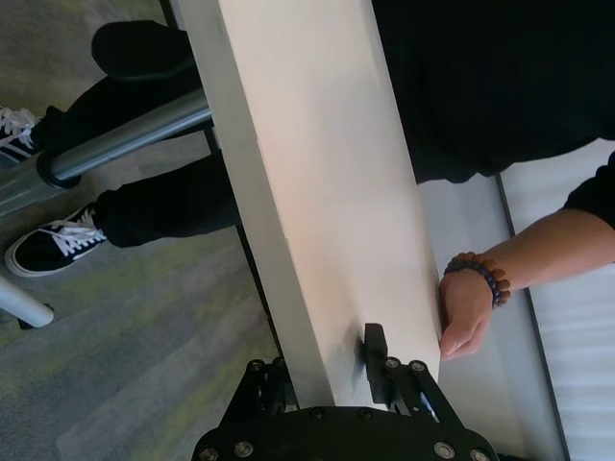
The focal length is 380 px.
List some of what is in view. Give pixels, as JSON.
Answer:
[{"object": "tabletop", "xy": [327, 192]}]

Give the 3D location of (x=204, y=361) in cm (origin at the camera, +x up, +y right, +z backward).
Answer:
(-42.5, -34.0, -124.4)

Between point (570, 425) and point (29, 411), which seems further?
point (570, 425)

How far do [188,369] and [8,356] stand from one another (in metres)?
0.511

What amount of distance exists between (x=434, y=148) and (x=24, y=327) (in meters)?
0.875

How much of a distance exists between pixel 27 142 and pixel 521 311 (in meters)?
1.476

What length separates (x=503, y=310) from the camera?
4.281 feet

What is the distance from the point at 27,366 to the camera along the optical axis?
0.782 metres

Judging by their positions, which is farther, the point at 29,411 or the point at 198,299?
the point at 198,299

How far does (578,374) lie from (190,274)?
1.325m

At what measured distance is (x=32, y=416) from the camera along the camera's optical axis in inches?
30.29

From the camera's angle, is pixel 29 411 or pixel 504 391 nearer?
pixel 29 411

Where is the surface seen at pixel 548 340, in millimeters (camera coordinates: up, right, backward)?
(-359, 800, -1248)

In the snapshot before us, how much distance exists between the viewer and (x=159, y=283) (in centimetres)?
115.4

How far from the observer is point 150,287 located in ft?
3.667

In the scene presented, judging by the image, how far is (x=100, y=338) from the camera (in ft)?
3.080

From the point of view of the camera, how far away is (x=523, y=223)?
120.4 cm

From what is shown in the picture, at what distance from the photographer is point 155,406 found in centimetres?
103.4
